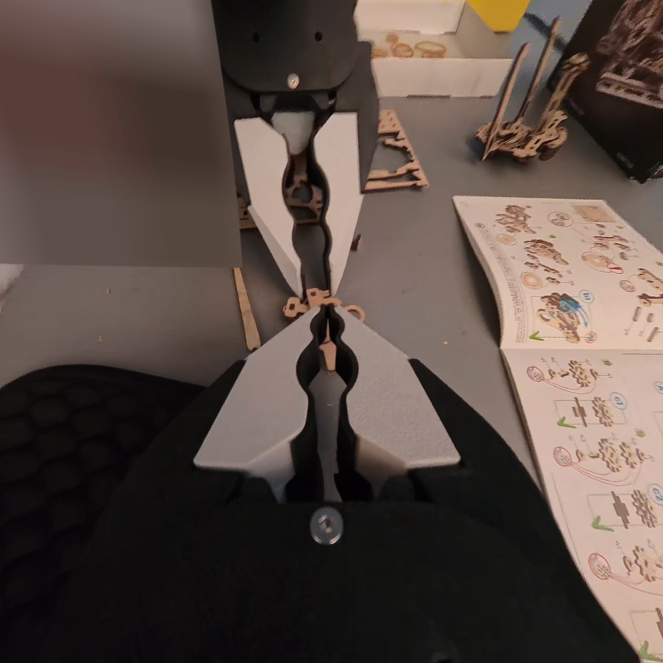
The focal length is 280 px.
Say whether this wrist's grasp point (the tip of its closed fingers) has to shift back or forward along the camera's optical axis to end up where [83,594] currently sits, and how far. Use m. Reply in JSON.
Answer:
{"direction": "back", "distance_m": 0.108}

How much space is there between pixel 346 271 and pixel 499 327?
0.115 metres

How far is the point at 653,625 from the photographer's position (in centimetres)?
12.3

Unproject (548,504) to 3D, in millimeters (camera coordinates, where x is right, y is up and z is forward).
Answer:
(113, -90, 145)

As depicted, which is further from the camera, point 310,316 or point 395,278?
point 395,278

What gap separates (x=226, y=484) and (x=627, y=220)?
0.363m

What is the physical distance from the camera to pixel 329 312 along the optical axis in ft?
0.415

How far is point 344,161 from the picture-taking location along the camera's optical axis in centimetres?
15.9

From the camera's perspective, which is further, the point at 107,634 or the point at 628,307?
the point at 628,307

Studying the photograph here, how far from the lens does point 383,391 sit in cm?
8.4

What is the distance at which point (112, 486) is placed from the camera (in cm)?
12.5

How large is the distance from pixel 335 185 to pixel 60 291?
20.1cm

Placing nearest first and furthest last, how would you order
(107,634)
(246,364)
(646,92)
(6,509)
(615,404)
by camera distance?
(107,634), (246,364), (6,509), (615,404), (646,92)

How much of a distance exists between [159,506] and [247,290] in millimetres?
159

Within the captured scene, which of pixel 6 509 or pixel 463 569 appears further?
pixel 6 509

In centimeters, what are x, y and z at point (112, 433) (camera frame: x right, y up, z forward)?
(-10.7, -5.0, 13.5)

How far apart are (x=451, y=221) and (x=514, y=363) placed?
0.430 feet

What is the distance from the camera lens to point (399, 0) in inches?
14.96

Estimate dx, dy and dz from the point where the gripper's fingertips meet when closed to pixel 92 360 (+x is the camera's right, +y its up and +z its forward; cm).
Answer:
(-14.5, -3.1, 1.8)

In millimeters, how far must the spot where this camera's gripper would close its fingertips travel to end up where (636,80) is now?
378

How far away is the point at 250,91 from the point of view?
142mm

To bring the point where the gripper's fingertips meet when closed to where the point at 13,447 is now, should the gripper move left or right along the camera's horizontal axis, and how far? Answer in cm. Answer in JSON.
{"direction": "left", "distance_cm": 14.8}

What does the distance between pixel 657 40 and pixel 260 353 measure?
43.0cm

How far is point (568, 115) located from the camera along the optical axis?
325 millimetres

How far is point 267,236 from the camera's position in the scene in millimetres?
167

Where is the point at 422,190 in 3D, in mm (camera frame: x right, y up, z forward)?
(84, 130, 255)

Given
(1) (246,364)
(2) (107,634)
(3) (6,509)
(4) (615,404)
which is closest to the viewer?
(2) (107,634)
